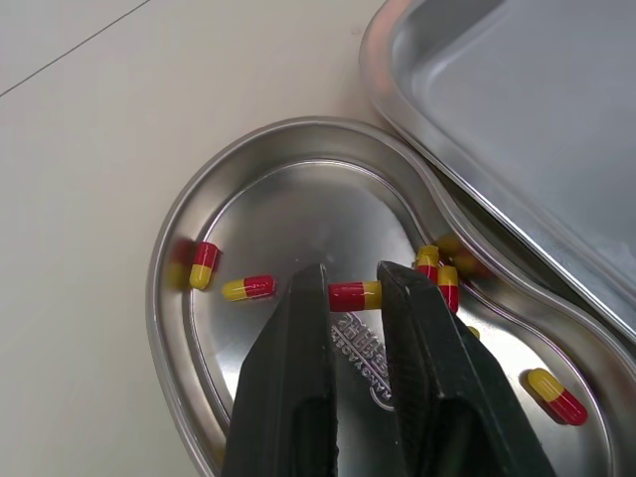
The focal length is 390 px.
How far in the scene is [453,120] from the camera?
17.5cm

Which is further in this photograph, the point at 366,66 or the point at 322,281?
the point at 366,66

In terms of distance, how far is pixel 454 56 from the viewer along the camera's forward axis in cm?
18.7

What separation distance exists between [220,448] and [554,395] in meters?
0.108

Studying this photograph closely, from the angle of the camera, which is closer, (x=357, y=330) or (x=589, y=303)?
(x=589, y=303)

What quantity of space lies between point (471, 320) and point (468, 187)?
0.048 m

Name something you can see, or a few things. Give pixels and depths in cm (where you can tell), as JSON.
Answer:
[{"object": "kidney dish", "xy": [297, 214], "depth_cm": 16.4}, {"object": "table", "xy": [100, 118]}, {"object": "tray", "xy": [517, 110]}]

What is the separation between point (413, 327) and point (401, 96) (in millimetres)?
110

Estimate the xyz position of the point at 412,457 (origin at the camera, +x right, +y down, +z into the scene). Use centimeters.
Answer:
(1.6, 3.9, 6.9)

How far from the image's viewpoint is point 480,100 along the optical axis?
0.178 meters

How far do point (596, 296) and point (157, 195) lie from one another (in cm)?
17.3

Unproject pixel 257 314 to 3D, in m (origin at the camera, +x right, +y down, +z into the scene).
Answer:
(-0.025, 0.030, 0.151)

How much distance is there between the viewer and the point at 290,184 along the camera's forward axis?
166mm

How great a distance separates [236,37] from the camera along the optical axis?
0.202m

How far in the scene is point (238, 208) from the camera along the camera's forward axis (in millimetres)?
161

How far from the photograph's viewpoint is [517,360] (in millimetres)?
134

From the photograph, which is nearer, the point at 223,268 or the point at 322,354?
the point at 322,354

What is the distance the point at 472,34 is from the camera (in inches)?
7.49
